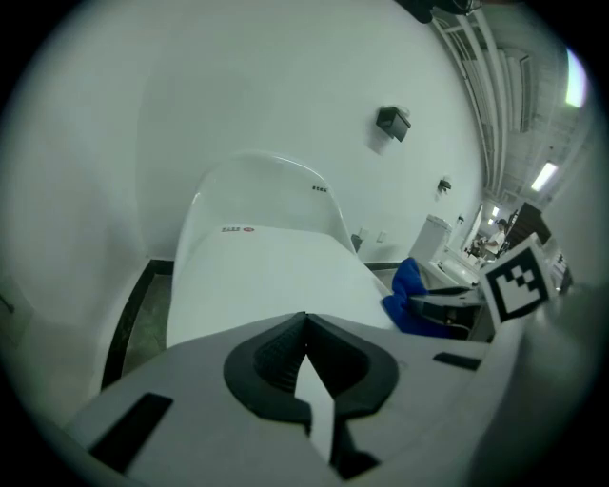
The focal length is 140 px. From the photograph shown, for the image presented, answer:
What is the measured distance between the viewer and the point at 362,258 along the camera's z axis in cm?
112.3

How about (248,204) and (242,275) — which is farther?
(248,204)

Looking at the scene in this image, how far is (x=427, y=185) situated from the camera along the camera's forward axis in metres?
1.016

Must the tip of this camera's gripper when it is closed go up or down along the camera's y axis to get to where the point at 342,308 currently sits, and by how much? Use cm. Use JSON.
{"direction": "down", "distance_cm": 4.1}

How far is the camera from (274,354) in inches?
2.52

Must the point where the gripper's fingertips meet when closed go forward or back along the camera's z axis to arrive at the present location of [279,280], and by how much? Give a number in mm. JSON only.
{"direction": "forward", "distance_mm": 94}

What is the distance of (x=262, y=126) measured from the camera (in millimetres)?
459

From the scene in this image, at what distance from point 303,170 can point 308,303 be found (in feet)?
1.100

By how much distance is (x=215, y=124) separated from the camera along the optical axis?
38.9 cm

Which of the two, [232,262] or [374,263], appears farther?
[374,263]

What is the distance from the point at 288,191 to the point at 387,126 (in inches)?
27.32

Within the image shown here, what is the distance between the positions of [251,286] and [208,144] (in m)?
0.571

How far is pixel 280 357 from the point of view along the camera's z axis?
0.225ft

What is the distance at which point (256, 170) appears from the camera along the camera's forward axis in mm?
306

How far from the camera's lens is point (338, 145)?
0.601 metres

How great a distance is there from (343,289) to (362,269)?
0.098 m

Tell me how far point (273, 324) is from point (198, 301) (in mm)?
119

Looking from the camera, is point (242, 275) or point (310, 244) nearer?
point (242, 275)

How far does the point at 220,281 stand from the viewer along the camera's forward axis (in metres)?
0.170

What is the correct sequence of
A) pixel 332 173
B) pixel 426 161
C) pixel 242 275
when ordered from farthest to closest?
pixel 426 161 → pixel 332 173 → pixel 242 275

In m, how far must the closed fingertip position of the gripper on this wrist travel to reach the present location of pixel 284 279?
0.106

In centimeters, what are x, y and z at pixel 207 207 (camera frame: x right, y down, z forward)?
(-19.3, -7.2, 25.3)

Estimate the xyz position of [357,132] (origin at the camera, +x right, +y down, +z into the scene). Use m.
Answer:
(0.267, -0.559, 0.595)

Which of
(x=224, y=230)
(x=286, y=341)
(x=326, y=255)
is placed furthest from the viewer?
(x=326, y=255)

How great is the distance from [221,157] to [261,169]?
1.013 ft

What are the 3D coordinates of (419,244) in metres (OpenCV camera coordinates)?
(0.792, 0.011, 0.838)

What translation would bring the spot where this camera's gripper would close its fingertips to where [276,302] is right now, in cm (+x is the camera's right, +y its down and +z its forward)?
(-4.3, 2.2, 6.1)
